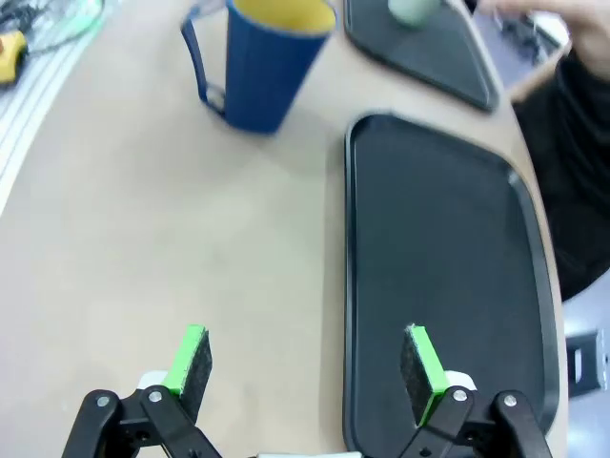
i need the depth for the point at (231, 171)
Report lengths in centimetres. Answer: ~27.6 cm
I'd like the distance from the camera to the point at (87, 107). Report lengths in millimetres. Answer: ~256 mm
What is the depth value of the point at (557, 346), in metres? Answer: ~0.305 m
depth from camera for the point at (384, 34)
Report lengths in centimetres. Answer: ~42.3 cm
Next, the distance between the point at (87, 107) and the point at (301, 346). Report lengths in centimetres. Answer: ~28.0 cm
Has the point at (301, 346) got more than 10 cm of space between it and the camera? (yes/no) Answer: Yes
